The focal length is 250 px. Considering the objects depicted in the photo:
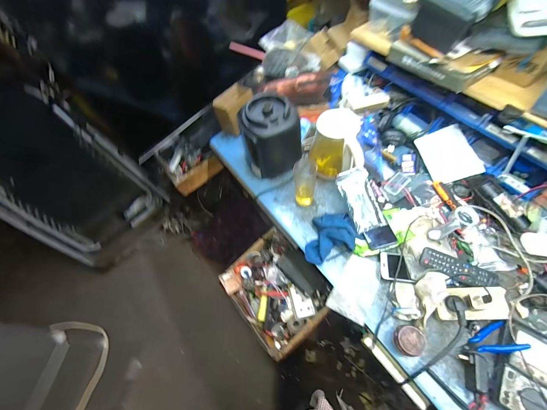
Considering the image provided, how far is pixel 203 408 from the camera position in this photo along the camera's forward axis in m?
1.249

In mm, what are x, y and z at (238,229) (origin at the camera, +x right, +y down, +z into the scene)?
(-225, 158, 1592)

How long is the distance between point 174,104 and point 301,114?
1.815ft

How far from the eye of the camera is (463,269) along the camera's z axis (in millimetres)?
619

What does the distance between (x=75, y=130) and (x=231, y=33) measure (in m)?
0.927

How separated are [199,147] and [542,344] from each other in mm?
1199

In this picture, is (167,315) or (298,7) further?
(167,315)

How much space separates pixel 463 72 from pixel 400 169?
0.315 metres

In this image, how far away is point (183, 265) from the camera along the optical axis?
5.278 feet

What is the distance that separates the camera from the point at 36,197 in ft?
4.569

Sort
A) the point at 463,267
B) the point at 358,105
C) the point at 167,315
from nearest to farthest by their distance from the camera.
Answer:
the point at 463,267, the point at 358,105, the point at 167,315

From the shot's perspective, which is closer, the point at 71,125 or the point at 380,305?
the point at 380,305

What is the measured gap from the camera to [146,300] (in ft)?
5.086

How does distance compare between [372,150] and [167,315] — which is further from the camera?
[167,315]

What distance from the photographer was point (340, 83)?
1.027m

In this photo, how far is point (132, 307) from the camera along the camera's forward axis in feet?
5.027

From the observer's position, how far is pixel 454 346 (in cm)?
57.0

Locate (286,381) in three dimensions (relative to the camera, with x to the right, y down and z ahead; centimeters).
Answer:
(6.5, 85.8, 121.9)

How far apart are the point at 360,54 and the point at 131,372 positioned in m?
1.854

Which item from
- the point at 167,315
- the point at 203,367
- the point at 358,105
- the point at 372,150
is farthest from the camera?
the point at 167,315

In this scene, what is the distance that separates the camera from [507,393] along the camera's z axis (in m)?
0.498

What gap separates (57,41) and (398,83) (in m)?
1.660

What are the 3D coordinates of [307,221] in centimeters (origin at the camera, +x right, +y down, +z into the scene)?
(10.5, 5.2, 78.3)
